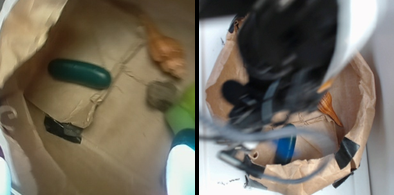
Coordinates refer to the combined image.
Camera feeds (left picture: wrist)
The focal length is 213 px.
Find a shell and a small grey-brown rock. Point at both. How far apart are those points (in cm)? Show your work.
Shell: pixel (165, 51), depth ≈ 21.6 cm
Small grey-brown rock: pixel (162, 94), depth ≈ 21.2 cm
Gap across the image ≈ 4.4 cm
Depth gap = 21.6 − 21.2 = 0.4 cm
Distance = √(gap across the image² + depth gap²) = √(4.4² + 0.4²) = 4.4 cm
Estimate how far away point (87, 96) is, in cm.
24.6
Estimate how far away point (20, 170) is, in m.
0.13
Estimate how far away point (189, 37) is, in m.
0.23
